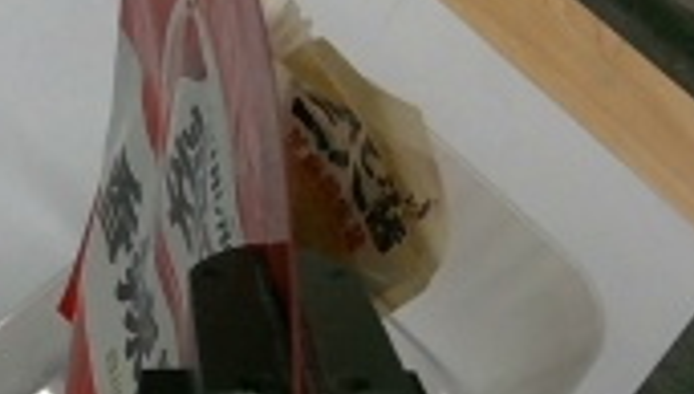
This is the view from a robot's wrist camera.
Q1. Is it the surface at <253, 188> or the surface at <14, 156> that's closer to the camera?
A1. the surface at <253, 188>

Q2. Which is nearer in depth, the surface at <476, 160> or the surface at <314, 160>?
A2. That would be the surface at <314, 160>.

Q3. Find the distance between the surface at <62, 50> and the surface at <314, 160>.
A3. It's about 16.2 cm.

Q4. Check whether the distance from the camera to the surface at <2, 103> is below 20 cm. (yes/no)
A4. No

